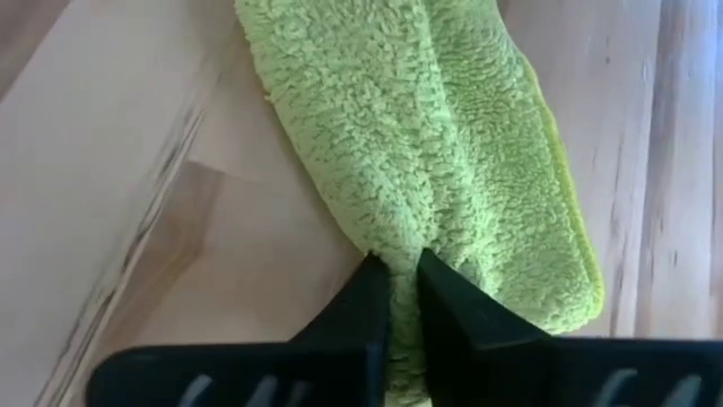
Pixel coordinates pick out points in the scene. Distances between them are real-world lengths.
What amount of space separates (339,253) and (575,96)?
112mm

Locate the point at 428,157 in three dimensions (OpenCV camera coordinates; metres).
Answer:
(0.019, -0.014, 0.108)

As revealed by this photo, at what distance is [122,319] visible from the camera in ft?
0.265

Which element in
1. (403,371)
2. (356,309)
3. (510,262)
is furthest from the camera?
(510,262)

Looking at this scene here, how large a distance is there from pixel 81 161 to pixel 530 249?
0.127 metres

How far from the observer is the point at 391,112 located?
105mm

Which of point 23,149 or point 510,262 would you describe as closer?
point 23,149

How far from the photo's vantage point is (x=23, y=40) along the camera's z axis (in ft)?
0.266

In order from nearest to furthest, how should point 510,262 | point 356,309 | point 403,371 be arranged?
point 356,309
point 403,371
point 510,262

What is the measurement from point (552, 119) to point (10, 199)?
15.3 cm

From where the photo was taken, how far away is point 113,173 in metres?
0.083

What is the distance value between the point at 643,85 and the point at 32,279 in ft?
0.712

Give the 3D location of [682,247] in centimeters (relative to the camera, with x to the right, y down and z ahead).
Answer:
(13.3, 1.7, 15.1)

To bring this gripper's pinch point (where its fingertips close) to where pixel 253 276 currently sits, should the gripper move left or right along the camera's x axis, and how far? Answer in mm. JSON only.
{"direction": "left", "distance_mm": 38}

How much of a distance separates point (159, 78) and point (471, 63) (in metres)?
0.094

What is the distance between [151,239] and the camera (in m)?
0.084

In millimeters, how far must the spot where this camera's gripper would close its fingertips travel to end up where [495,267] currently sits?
33

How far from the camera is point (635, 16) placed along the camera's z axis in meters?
0.161

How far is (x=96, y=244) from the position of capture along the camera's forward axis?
0.263 ft

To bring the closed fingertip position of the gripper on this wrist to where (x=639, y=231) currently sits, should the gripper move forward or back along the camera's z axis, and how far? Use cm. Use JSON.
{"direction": "forward", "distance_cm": 3.4}

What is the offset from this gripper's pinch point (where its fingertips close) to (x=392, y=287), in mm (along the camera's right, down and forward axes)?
(-3, 3, -15)

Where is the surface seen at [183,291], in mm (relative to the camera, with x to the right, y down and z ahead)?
(-42, 20, 85)

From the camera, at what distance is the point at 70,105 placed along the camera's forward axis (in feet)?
0.270

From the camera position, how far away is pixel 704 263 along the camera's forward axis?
0.153 metres

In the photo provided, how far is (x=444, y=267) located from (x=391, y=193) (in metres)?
0.024

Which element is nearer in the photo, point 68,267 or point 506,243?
point 68,267

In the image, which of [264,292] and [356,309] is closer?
[356,309]
